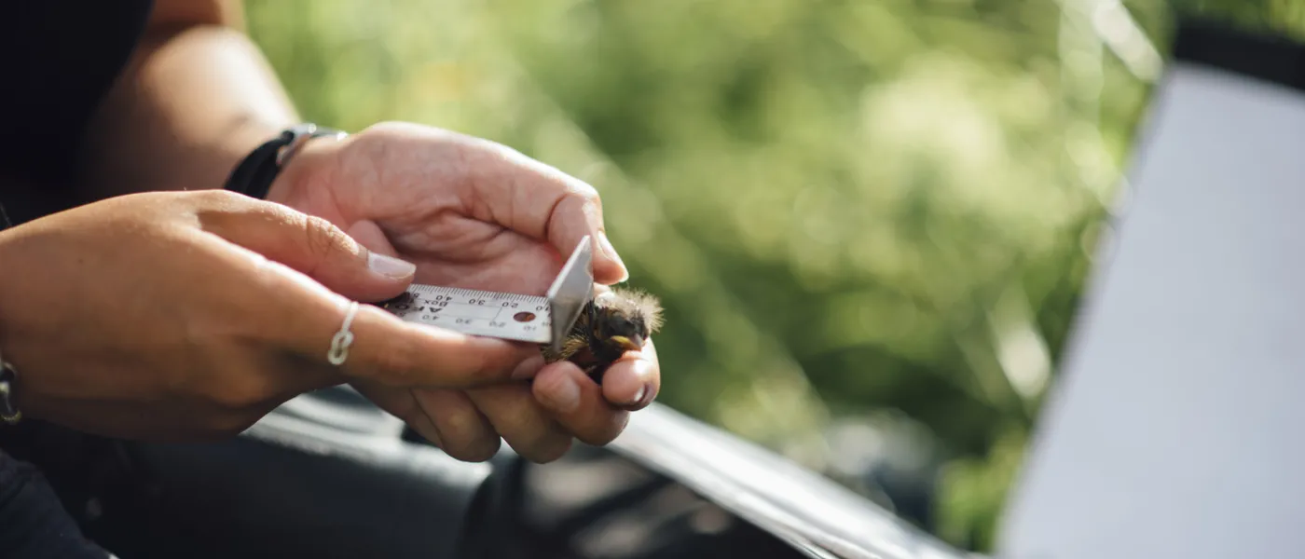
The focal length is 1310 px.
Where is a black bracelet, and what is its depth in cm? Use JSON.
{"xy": [271, 159], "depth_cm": 42.9}
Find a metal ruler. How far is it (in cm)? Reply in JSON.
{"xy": [506, 306], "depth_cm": 37.1}
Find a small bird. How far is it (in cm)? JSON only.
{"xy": [609, 330], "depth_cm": 38.3}
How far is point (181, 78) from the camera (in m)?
0.47
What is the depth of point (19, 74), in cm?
40.8
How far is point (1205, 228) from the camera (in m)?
0.53
